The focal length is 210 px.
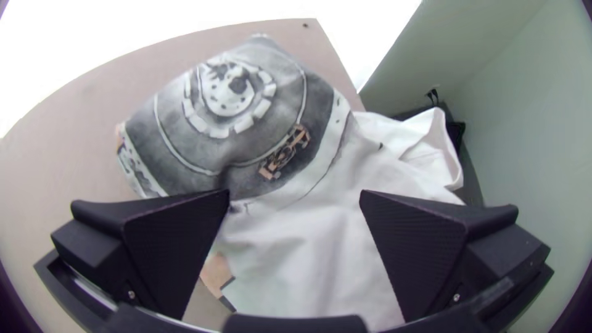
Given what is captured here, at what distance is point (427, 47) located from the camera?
1.702 ft

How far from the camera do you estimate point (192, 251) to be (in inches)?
2.61

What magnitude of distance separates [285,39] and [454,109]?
1389 millimetres

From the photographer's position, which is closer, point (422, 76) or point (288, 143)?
point (288, 143)

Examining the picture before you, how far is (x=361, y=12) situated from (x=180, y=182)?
430 millimetres

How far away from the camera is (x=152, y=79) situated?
0.578 feet

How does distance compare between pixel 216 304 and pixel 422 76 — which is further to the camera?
pixel 422 76

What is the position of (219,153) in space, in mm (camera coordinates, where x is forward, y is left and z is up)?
(101, 38, -6)

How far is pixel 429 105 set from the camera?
1.124 m

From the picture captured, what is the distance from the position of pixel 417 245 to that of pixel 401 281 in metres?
0.020

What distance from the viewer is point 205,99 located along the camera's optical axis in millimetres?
105

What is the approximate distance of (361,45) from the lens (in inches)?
18.36

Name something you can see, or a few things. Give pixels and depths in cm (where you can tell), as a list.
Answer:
- pale green wall (531, 80)
- white t-shirt (296, 253)
- table (61, 118)
- black plug (433, 95): 97.7 cm

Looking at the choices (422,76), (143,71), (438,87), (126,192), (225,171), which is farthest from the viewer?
(438,87)

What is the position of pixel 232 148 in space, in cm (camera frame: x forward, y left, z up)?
(10.2, 3.2, -0.3)

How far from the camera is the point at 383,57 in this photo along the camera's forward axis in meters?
0.529

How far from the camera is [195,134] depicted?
0.100 metres

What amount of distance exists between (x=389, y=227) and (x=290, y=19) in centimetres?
25.0
